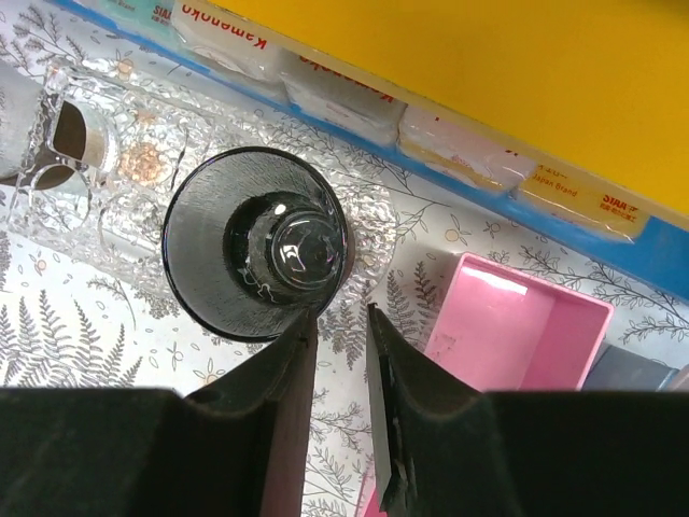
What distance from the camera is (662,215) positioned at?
0.442ft

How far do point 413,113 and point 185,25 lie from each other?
13.5cm

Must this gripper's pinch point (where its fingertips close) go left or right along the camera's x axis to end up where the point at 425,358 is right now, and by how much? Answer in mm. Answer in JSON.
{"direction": "right", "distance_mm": 20}

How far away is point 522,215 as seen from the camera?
0.258 meters

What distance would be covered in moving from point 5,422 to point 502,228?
0.891ft

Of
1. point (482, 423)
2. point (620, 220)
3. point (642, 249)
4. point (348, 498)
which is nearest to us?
point (482, 423)

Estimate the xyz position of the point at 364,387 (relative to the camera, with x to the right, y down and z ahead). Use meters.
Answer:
(0.013, 0.084, 0.286)

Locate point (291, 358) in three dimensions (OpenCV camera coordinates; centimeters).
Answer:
(-1.2, 2.2, 9.7)

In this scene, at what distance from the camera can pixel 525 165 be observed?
20.4cm

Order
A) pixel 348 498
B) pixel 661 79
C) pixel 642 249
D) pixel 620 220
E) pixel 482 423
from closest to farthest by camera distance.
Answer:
pixel 482 423 → pixel 661 79 → pixel 620 220 → pixel 642 249 → pixel 348 498

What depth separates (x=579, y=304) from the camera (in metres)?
0.224

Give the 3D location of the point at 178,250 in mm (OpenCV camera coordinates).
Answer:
(-76, -6, 191)

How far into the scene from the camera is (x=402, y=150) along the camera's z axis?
0.820 ft

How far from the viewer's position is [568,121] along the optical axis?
5.15 inches

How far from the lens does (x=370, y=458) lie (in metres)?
0.286

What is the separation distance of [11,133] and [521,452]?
0.926ft

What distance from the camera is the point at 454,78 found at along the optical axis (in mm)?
136

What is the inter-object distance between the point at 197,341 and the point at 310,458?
0.376 feet

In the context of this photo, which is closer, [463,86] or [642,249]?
[463,86]

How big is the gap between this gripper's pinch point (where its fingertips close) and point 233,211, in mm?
102

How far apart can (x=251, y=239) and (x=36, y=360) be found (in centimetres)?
22.3

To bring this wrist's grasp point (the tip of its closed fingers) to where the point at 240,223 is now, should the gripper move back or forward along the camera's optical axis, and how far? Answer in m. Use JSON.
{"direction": "forward", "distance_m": 0.081}

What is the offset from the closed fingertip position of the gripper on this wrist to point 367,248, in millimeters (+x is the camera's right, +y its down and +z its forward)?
(17, -29, 134)

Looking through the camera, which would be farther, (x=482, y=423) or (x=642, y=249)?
(x=642, y=249)

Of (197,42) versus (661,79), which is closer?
(661,79)

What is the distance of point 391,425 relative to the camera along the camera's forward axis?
0.081 metres

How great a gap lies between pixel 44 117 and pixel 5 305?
0.185 m
